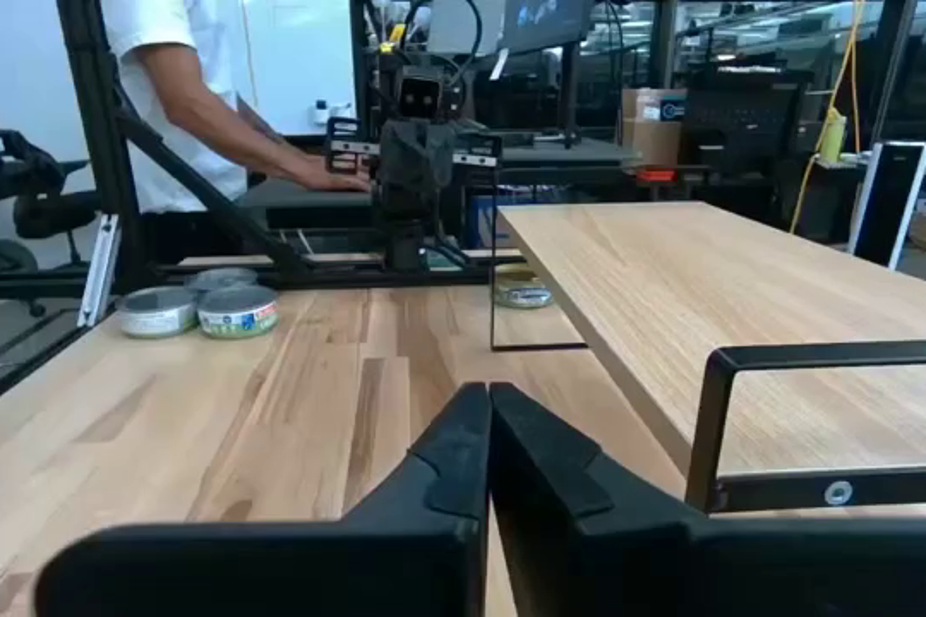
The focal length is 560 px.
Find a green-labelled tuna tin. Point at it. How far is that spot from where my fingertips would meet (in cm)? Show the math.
Where the fingertips would meet: pixel (495, 405), depth: about 10.9 cm
Green-labelled tuna tin: pixel (237, 309), depth: about 60.7 cm
Forward = object depth - fingertip depth = 60.7 - 10.9 = 49.8 cm
Right of the fingertips: about -23.3 cm
Down from the fingertips: about -2.0 cm
Distance = sqrt(forward^2 + right^2 + down^2) = sqrt(49.8^2 + (-23.3)^2 + (-2.0)^2) = 55.0 cm
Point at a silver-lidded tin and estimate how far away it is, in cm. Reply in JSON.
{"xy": [158, 309], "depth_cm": 60.4}
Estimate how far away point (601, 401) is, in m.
0.472
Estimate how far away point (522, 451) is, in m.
0.078
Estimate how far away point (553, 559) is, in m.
0.066
